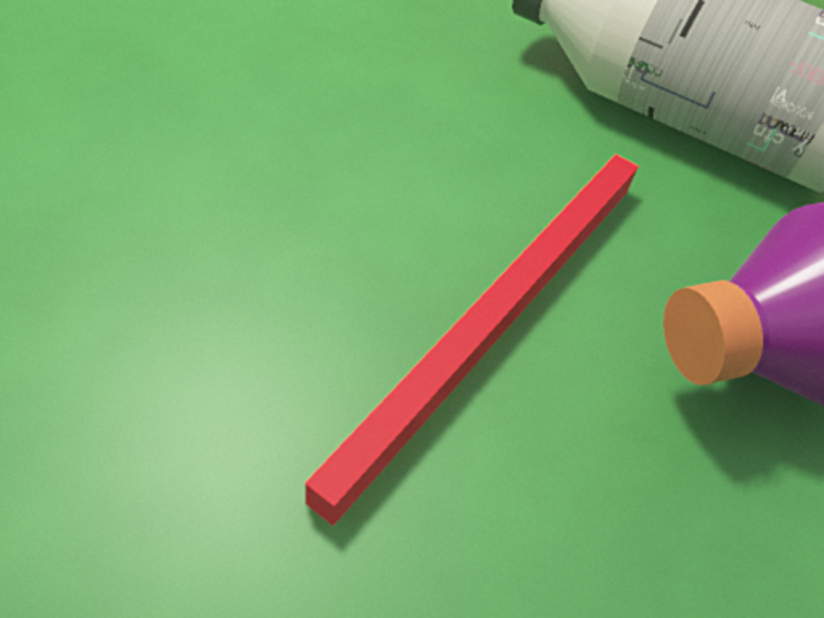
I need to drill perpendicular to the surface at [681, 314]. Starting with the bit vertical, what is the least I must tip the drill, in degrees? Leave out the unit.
90

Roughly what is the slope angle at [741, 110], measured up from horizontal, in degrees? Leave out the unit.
85

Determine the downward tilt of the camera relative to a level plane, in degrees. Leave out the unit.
52

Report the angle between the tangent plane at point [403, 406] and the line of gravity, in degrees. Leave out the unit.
90

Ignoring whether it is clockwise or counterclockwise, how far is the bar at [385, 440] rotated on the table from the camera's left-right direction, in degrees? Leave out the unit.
53

